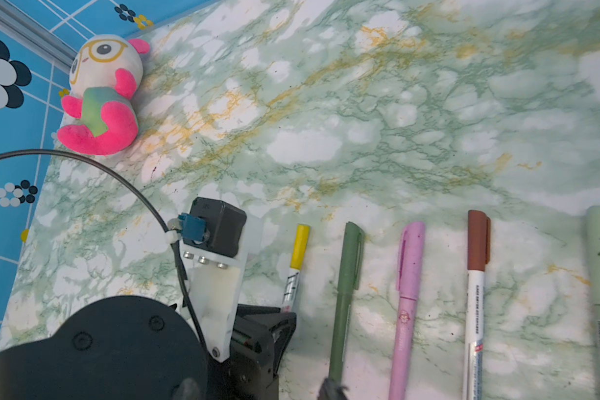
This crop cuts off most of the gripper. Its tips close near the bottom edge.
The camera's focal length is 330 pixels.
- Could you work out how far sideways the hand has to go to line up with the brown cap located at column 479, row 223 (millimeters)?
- Around 164 millimeters to the right.
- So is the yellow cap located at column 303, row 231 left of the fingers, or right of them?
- My answer: right.
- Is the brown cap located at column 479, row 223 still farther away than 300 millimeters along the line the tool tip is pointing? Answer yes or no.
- No
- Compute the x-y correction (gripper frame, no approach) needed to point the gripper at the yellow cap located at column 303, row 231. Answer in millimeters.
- It's 48 millimeters to the right and 71 millimeters down in the gripper's frame.
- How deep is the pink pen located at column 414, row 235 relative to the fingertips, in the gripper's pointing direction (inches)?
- Approx. 6.3 inches.
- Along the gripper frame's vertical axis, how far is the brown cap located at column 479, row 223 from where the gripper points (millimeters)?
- For the arm to point straight at the brown cap located at column 479, row 223, its up/down shift in the gripper's frame is 28 millimeters down.
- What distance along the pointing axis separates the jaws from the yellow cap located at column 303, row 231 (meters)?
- About 0.209 meters, forward only.
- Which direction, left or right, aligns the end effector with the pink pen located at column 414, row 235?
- Right, I think.
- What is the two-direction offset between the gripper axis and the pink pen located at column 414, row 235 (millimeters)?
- The sideways and vertical offset from the gripper's axis to the pink pen located at column 414, row 235 is 126 millimeters to the right and 46 millimeters down.
